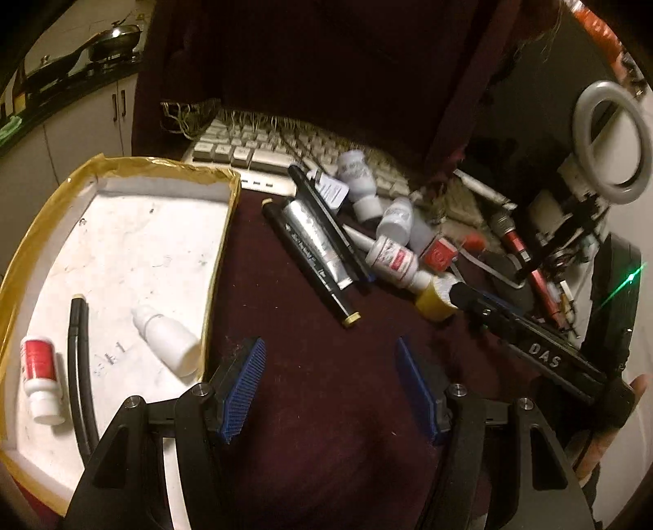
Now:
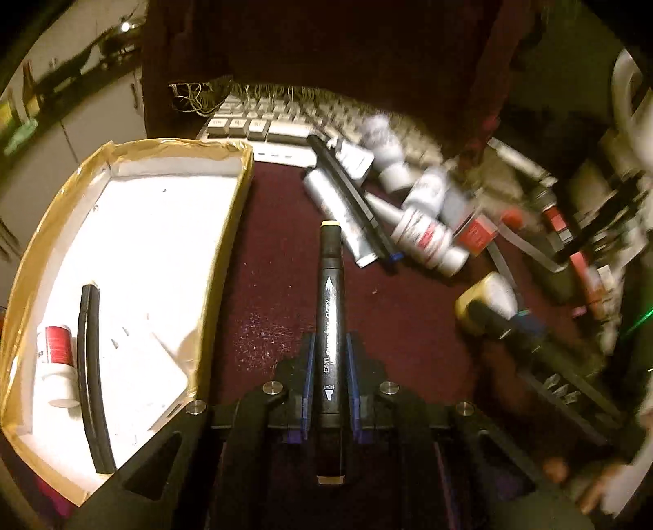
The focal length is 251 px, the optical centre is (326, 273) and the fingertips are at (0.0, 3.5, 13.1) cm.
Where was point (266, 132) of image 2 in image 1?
[250, 160]
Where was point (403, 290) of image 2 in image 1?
[377, 308]
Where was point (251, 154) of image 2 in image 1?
[239, 181]
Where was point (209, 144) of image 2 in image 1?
[198, 168]
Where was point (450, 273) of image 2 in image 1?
[419, 291]
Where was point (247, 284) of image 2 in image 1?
[235, 305]
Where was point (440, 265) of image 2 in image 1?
[410, 284]
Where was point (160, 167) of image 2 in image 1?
[149, 186]
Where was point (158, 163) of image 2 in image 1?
[147, 182]
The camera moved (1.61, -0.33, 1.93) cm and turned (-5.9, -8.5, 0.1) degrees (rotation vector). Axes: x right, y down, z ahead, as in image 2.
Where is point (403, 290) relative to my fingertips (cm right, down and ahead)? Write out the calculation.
Match in image 1: (377, 308)
Lens distortion: too large to triangulate
Depth by eye ≈ 19.7 cm
Right of the camera ≈ 6.2 cm
Down from the camera ≈ 1.4 cm
Offset = (right, down, depth) - fingertips = (6.2, 1.4, 19.7) - (0.0, 3.5, 13.1) = (6.2, -2.1, 6.6) cm
Between the fingers? no
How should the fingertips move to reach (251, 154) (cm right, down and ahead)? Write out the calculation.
Match in image 1: (239, 181)
Lens distortion: significant, but it mostly cancels in the depth
Corrected for the turn = (239, 181) rotated by (5.9, 8.5, -0.1) degrees = (276, 155)
Shift in x = 276 - 251 = 25 px
Pixels from centre = 276 - 326 = -50 px
Depth = (focal length · move right - pixels from centre · move ahead) / shift = (251 · 1.61 - (-50) · 1.93) / 25 = (404.11 - (-96.5)) / 25 = 500.61 / 25 = 20.0 cm
Right of the camera ≈ -6.7 cm
Down from the camera ≈ -10.7 cm
Offset = (right, down, depth) - fingertips = (-6.7, -10.7, 20.0) - (0.0, 3.5, 13.1) = (-6.7, -14.2, 6.9) cm
Between the fingers? no
